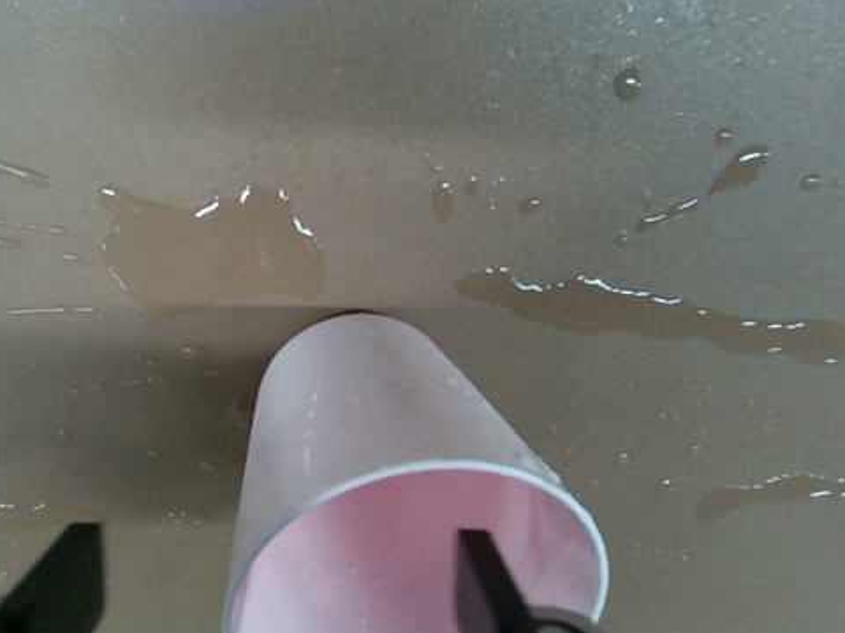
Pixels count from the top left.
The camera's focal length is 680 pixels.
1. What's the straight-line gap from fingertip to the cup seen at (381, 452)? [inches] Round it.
about 2in
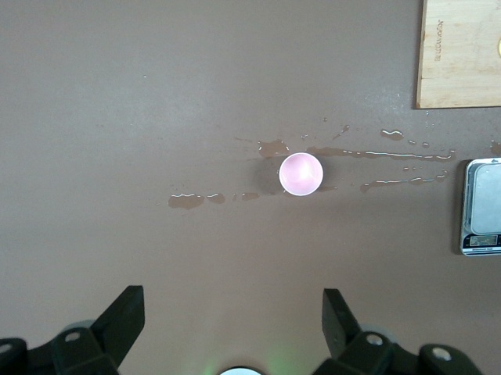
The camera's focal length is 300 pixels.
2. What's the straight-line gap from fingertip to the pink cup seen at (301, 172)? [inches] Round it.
about 17in
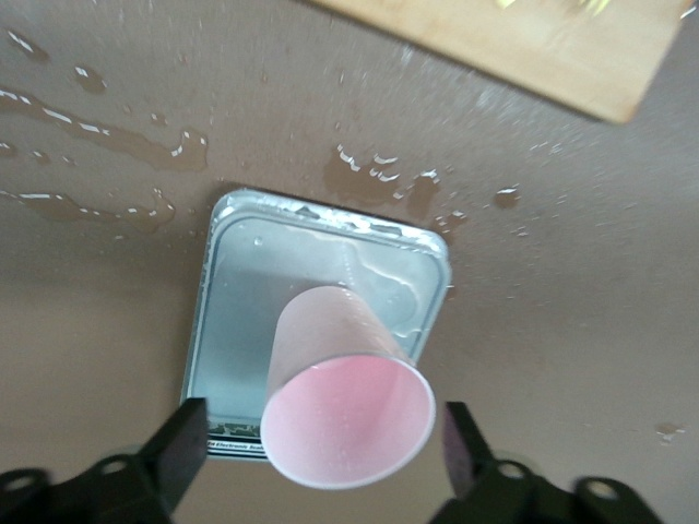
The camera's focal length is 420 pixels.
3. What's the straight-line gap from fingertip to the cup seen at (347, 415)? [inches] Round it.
about 2in
